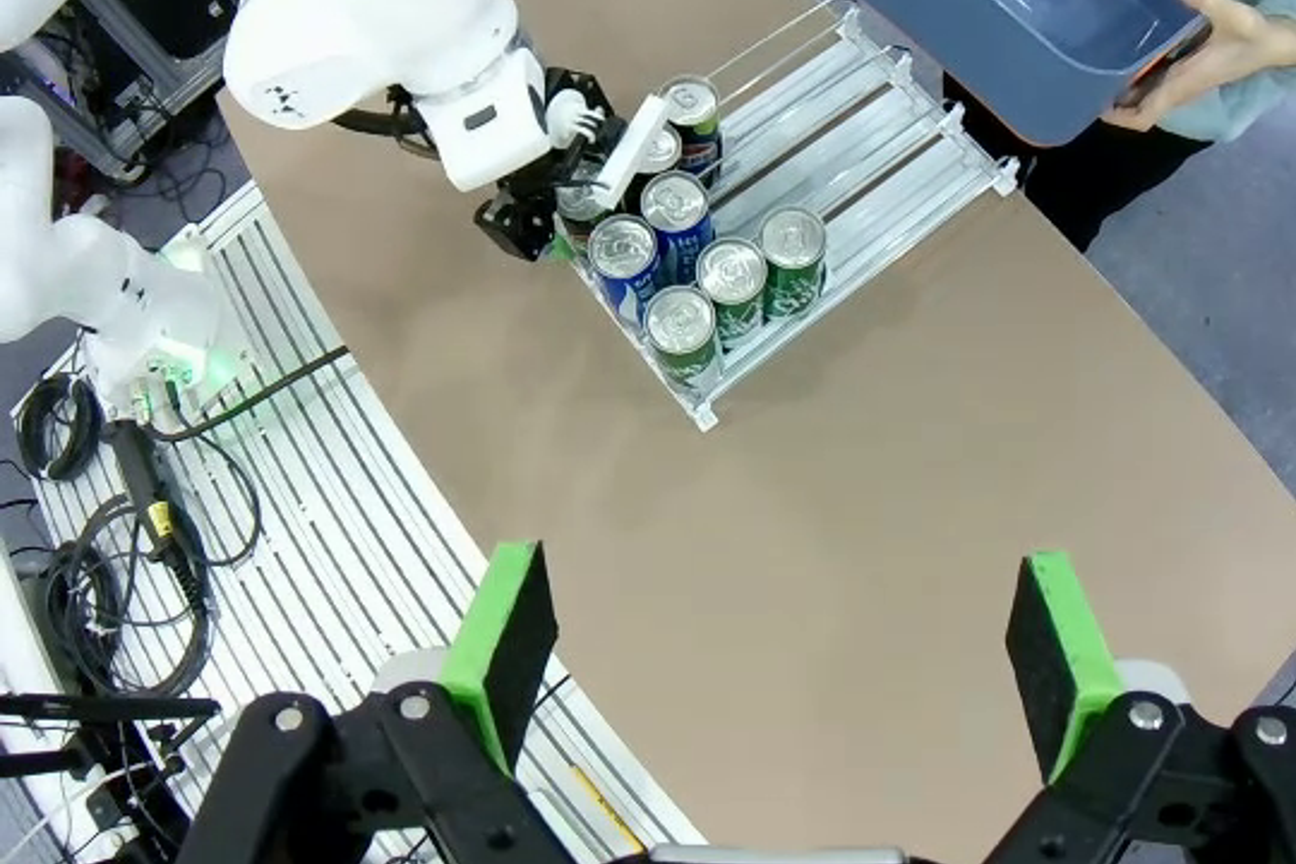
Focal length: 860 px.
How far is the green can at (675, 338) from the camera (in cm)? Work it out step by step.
Real size: about 4.8 cm
Edges: (649, 343), (715, 333)
Size in pixels = sqrt((715 - 649)^2 + (343 - 333)^2) = 67 px
Depth = focal length * real size / size in pixels = 860 * 4.8 / 67 = 61.6 cm
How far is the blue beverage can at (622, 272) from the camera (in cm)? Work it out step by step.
Real size: about 4.9 cm
Edges: (596, 272), (661, 272)
Size in pixels = 661 - 596 = 65 px
Depth = focal length * real size / size in pixels = 860 * 4.9 / 65 = 64.8 cm
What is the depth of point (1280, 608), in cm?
67.6
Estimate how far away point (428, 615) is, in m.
0.812
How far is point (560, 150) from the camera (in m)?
0.542
